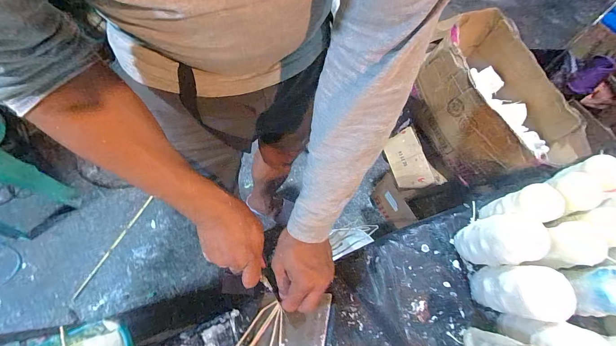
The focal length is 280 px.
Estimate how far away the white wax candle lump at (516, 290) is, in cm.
37.0
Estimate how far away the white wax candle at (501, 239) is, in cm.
40.5
